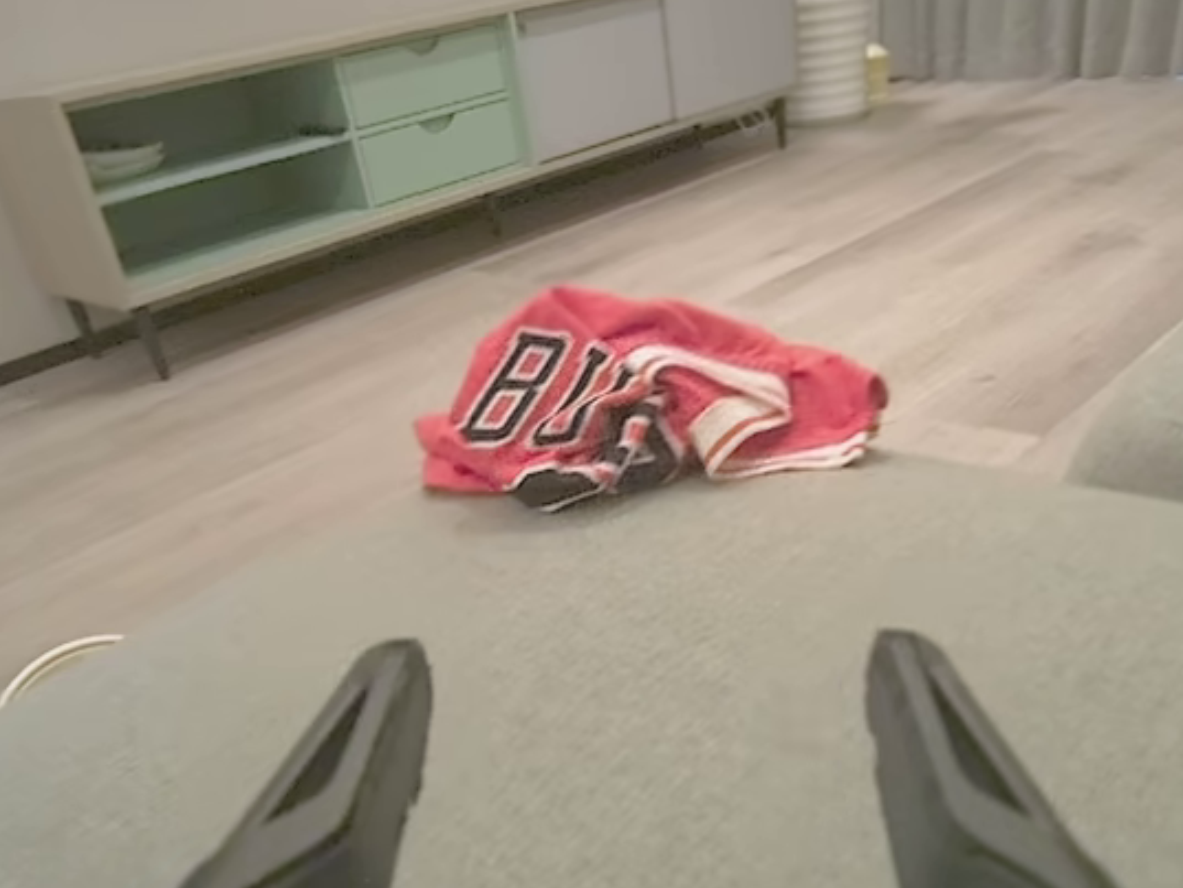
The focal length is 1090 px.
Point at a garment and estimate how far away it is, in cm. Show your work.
Pixel: (624, 393)
Edges: (633, 300), (661, 483)
Span in the image = √((661 - 633)² + (483 - 300)²) = 185 px
Actual span ≈ 8.7 cm
Distance from the camera = focal length × actual span / span in the image = 1090 × 8.7 / 185 = 51.3 cm
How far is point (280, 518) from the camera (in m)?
1.401
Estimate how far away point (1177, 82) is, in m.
3.173
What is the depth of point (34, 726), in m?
0.405
